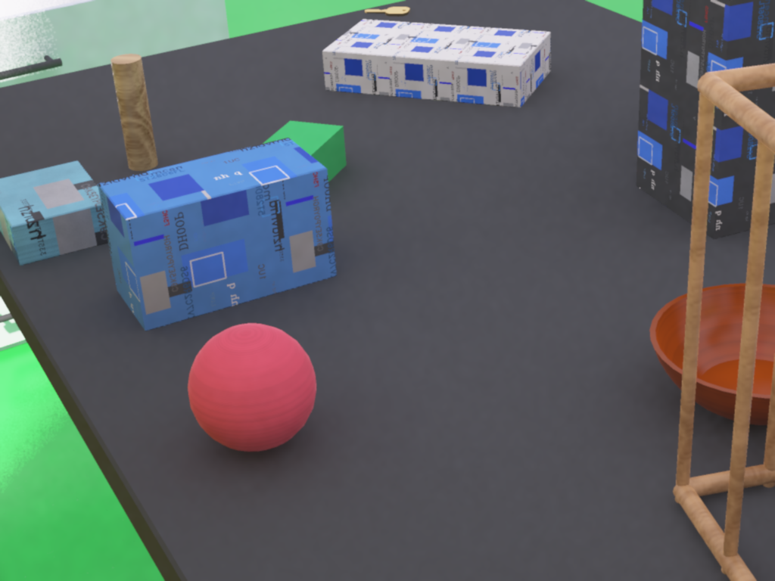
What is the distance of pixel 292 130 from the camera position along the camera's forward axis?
992 mm

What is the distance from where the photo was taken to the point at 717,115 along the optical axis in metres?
0.826

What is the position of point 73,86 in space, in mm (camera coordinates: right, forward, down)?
(-291, 1205, -189)

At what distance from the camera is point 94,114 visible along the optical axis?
1.138 metres

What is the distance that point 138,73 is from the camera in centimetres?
98.8

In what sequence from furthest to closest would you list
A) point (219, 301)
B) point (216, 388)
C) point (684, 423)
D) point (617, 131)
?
1. point (617, 131)
2. point (219, 301)
3. point (216, 388)
4. point (684, 423)

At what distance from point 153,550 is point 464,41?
62.5 cm

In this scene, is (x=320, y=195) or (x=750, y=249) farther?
(x=320, y=195)

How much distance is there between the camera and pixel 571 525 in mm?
618

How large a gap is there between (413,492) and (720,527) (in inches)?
5.86

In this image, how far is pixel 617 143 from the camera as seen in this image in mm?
1014

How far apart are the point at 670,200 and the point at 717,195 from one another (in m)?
0.058

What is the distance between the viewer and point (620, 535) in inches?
24.02

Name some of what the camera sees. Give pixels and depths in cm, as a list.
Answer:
- cylinder (134, 111): 99.9 cm

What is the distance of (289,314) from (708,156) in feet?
1.120

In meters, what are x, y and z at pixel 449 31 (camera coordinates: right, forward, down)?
(0.056, 1.162, -0.232)

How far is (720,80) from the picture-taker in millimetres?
517

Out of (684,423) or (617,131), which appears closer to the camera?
(684,423)
